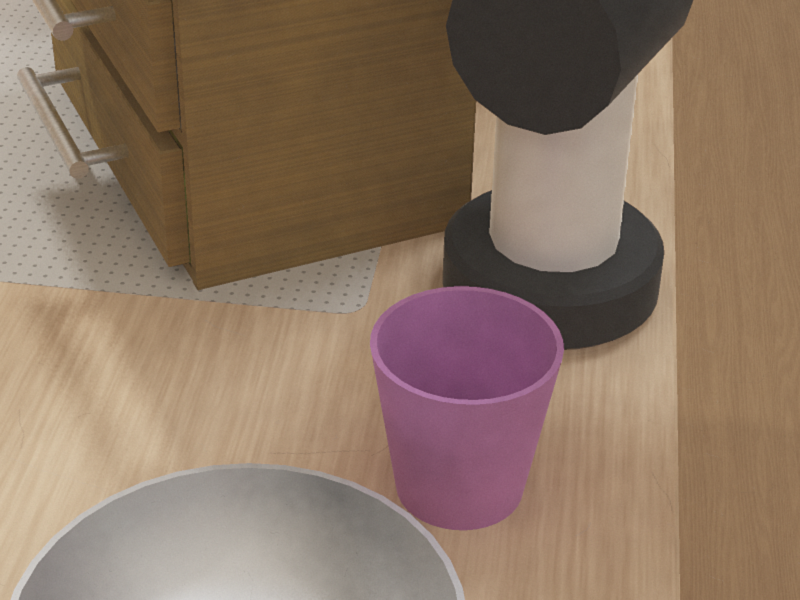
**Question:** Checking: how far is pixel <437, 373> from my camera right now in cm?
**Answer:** roughly 76.3 cm

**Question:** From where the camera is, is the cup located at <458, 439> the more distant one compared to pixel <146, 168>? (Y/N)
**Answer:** N

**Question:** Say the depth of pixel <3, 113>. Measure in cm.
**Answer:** roughly 103.8 cm

